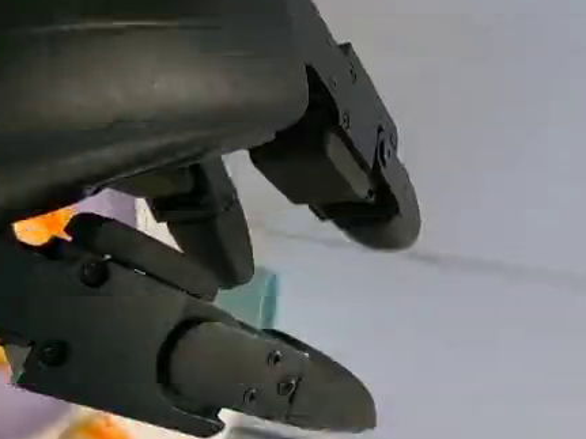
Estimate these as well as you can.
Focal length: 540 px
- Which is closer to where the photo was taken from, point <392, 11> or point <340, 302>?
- Point <392, 11>.
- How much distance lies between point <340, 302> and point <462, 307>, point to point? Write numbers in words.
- Fourteen centimetres.
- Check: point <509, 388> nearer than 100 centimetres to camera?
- Yes.
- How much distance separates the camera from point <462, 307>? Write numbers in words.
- Sixty centimetres.
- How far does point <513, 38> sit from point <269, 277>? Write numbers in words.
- Thirty centimetres.
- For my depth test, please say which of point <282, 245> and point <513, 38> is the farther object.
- Point <282, 245>.
